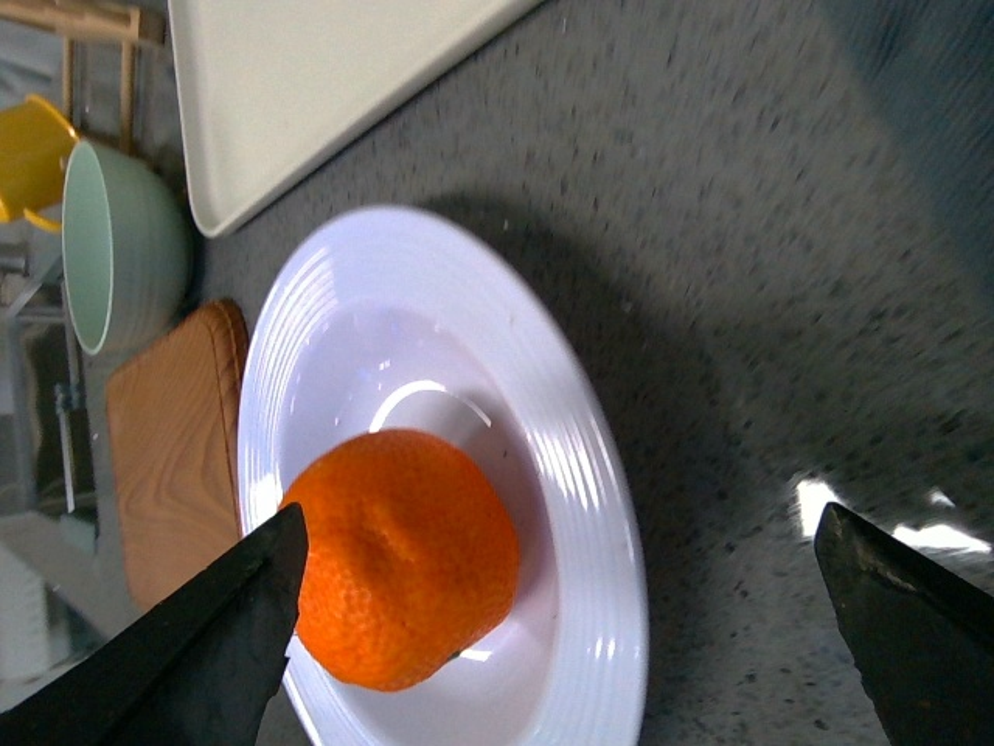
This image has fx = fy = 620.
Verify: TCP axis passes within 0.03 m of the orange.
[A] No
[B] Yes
A
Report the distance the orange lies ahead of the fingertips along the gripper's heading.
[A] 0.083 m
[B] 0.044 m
B
